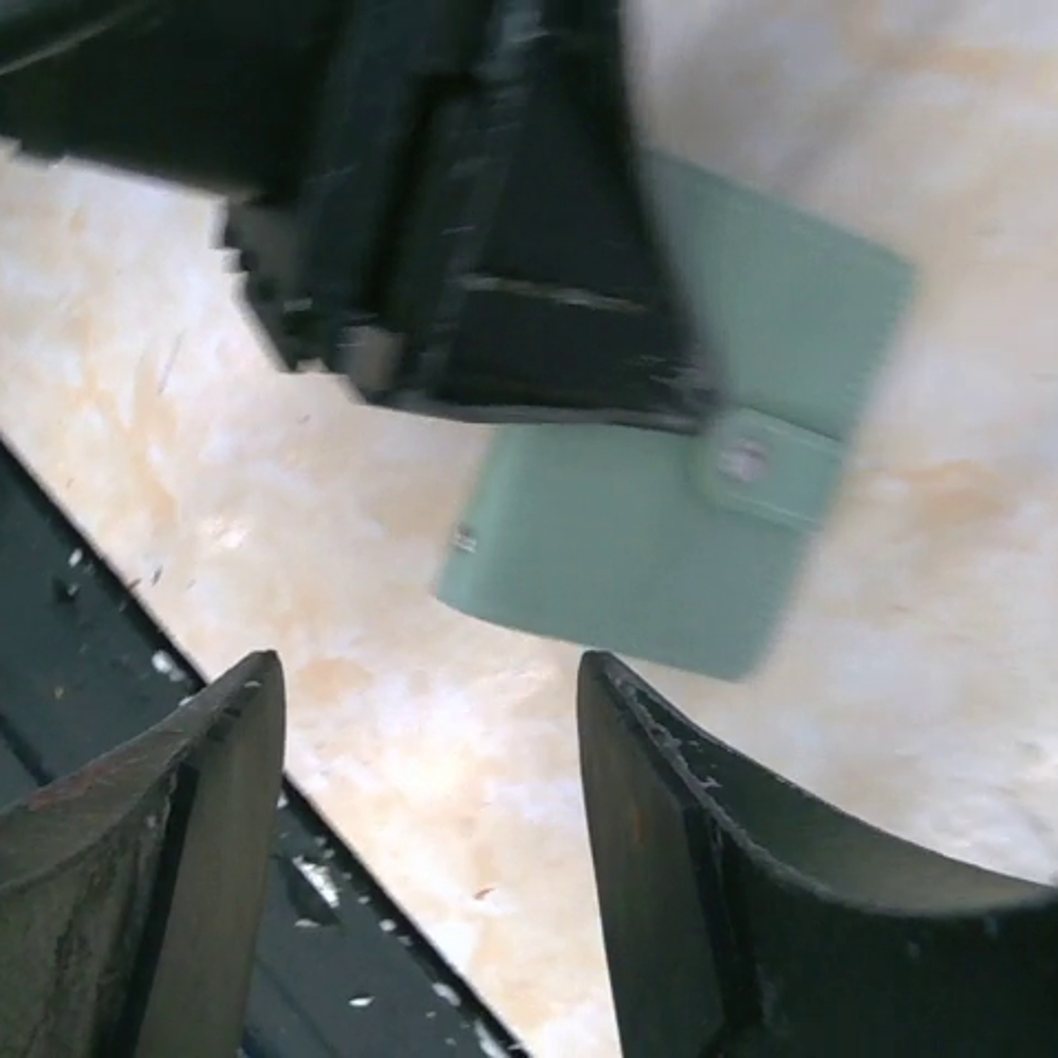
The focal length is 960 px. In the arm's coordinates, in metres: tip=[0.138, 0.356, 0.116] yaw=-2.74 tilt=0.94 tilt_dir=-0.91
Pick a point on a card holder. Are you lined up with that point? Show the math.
Card holder: at (622, 541)
Going straight down, the gripper lands at: (535, 635)
Offset right in the image ≈ 0.019 m
Offset up in the image ≈ 0.021 m
Image right, in the arm's axes = (cos(yaw), sin(yaw)) = (cos(-2.74), sin(-2.74)) = (-0.920, -0.391)
Image up, in the arm's axes = (-sin(yaw), cos(yaw)) = (0.391, -0.920)
Move = offset right × image right + offset up × image up = 0.019 × (-0.920, -0.391) + 0.021 × (0.391, -0.920) = (-0.009, -0.027) m
New position = tip + move = (0.138, 0.356) + (-0.009, -0.027) = (0.129, 0.329) m
Distance to move = √((-0.009)² + (-0.027)²) = 0.028 m
Lined up (within 0.02 m)? 0.028 ≥ 0.02, so no
